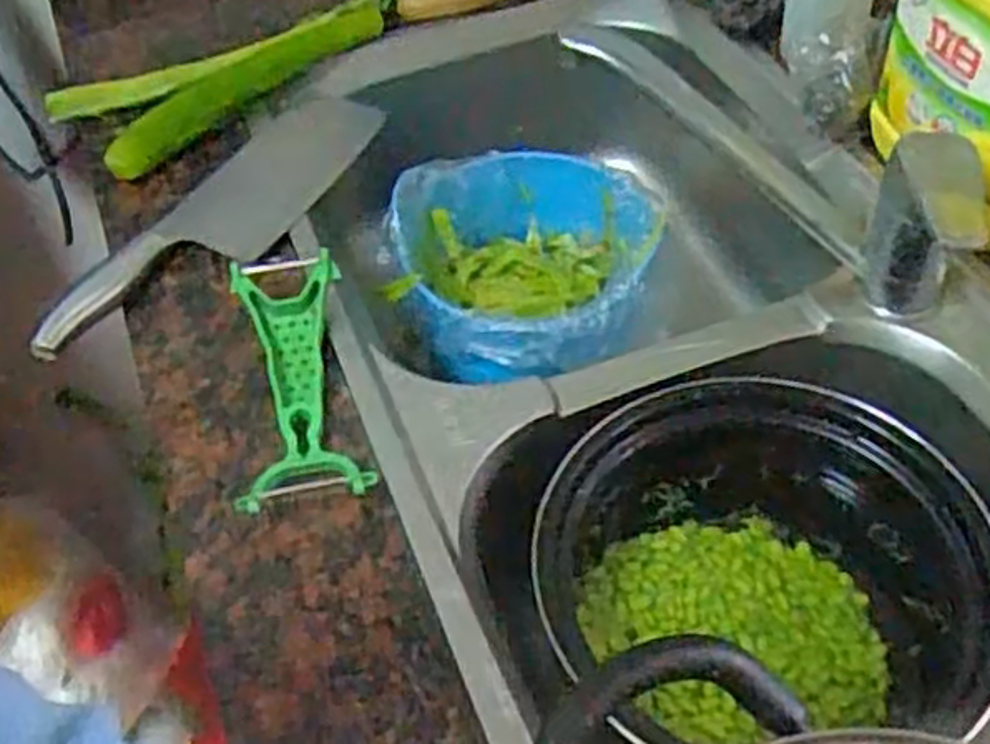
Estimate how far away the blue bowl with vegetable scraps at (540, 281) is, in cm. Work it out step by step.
Edge pixels: (387, 229), (664, 229)
True size ≈ 21.3 cm
Apparent size = 664 - 387 = 277 px
Focal length ≈ 1040 px
Depth = focal length * true size / apparent size = 1040 * 21.3 / 277 = 80.0 cm
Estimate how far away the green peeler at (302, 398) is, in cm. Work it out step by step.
Edge pixels: (322, 250), (355, 494)
True size ≈ 14.5 cm
Apparent size = sqrt((355 - 322)^2 + (494 - 250)^2) = 246 px
Depth = focal length * true size / apparent size = 1040 * 14.5 / 246 = 61.3 cm
